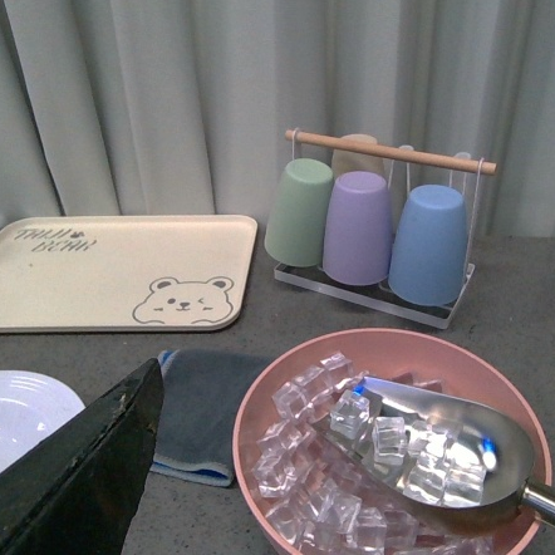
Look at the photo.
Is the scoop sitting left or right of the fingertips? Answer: Pretty sure it's right.
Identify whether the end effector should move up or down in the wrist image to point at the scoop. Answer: Should be down.
